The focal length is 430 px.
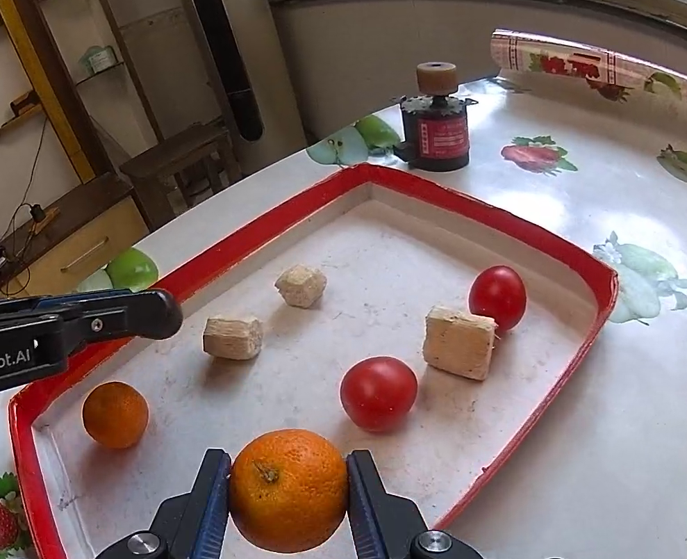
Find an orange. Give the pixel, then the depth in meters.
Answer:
(290, 503), 0.094 meters

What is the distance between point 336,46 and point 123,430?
1.93 meters

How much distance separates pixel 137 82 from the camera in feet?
5.37

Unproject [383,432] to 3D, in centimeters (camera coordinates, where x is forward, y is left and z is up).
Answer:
(18.3, -1.9, -6.8)

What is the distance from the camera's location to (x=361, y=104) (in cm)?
187.5

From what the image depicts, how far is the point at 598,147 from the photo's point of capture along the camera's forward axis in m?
0.38

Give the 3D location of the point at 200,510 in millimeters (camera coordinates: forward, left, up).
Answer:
(81, 31, -51)

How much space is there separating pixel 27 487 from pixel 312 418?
149mm

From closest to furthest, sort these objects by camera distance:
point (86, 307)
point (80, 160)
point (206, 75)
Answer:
1. point (86, 307)
2. point (80, 160)
3. point (206, 75)

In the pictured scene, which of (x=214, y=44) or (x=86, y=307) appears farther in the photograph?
(x=214, y=44)

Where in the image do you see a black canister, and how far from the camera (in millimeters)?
(437, 134), 343 millimeters

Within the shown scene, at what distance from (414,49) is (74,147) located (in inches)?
60.25

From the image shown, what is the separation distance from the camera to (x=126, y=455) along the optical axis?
7.36 inches

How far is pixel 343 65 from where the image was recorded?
1.79m

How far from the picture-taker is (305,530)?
93mm

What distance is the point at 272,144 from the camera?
77.75 inches

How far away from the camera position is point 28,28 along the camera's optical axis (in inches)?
48.39

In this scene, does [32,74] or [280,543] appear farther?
[32,74]

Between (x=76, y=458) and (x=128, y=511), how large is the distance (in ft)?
0.17
